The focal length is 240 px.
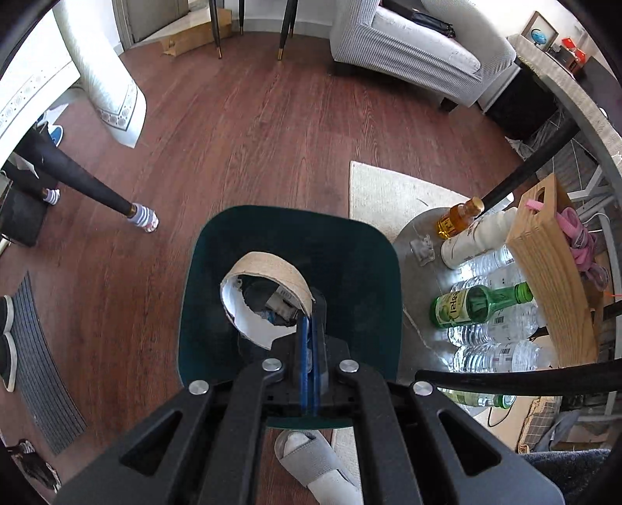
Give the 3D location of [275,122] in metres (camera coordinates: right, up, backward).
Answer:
(-0.106, 0.420, -0.658)

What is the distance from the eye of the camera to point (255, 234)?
30.4 centimetres

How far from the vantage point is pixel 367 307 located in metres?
0.31

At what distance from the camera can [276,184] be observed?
0.59 metres

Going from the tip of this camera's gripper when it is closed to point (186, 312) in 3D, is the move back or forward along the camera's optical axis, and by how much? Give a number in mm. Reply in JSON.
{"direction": "forward", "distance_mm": 77}

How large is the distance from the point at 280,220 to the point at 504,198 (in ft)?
1.39

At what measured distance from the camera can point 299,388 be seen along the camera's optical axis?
0.235 feet

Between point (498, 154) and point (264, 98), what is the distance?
1179 millimetres

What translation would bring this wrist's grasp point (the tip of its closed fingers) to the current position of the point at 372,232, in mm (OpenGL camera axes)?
(71, 63, -131)

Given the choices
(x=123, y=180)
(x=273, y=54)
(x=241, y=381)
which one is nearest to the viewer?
(x=241, y=381)

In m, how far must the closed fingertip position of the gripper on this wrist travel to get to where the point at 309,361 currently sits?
0.04

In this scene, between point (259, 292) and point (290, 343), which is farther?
point (259, 292)

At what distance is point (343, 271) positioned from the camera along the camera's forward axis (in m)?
0.38

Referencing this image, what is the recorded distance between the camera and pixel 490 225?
30.9cm

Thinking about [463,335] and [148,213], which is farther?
[148,213]

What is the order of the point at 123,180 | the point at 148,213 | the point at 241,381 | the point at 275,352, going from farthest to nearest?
the point at 123,180 > the point at 148,213 > the point at 275,352 > the point at 241,381

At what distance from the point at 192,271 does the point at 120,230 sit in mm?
471

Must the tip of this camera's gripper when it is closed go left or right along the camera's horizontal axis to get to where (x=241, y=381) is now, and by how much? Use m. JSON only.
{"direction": "left", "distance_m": 0.022}

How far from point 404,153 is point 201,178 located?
2.074 ft

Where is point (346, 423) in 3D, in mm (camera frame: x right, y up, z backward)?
(37, -162, -190)

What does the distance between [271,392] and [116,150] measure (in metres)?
0.90

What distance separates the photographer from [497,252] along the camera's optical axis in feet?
1.12

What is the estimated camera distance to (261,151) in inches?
24.18

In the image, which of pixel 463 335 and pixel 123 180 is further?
pixel 123 180

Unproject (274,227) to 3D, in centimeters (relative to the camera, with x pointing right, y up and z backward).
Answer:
(-4.2, 3.6, -28.8)

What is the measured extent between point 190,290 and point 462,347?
476mm

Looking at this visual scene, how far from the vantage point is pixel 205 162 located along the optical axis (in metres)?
0.58
